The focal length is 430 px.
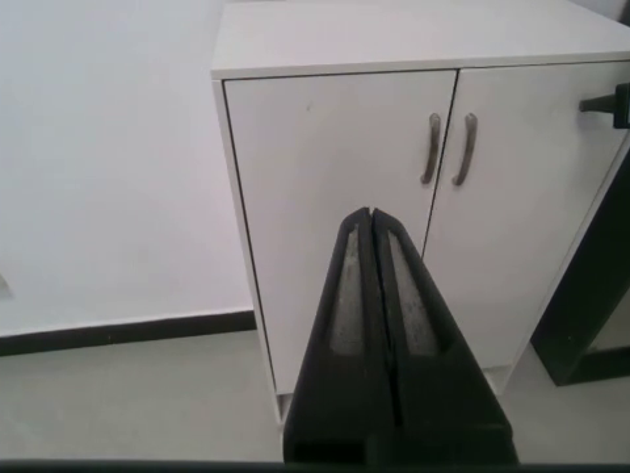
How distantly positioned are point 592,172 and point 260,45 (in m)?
0.481

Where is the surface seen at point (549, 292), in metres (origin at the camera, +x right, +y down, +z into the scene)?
(0.421, 0.100, 0.747)

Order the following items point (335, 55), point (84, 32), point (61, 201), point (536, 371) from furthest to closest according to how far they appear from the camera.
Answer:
point (536, 371)
point (61, 201)
point (84, 32)
point (335, 55)

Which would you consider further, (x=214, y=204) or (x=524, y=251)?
(x=214, y=204)

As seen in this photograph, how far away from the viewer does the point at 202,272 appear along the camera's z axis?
101.9 centimetres

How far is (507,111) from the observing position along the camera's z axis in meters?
0.502

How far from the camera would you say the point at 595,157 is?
56.7 cm

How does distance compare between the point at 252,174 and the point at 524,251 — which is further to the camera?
the point at 524,251

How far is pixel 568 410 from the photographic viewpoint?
0.990m

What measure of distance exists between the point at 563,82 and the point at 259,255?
0.434m

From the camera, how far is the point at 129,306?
3.479 ft

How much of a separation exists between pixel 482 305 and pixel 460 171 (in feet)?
1.035

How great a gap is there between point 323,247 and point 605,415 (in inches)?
34.80

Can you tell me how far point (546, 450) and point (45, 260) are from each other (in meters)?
1.180

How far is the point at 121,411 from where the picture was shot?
1.013 meters

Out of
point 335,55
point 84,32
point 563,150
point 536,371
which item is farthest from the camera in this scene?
point 536,371

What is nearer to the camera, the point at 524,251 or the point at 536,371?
the point at 524,251

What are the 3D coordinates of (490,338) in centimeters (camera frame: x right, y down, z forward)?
(34.7, 20.1, 83.0)

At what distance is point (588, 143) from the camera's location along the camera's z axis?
0.552 meters

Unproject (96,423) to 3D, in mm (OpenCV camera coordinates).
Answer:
(-498, 428, 995)

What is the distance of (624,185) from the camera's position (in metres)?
0.753

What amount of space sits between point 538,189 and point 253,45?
42.5 cm

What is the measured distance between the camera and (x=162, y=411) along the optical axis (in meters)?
1.009
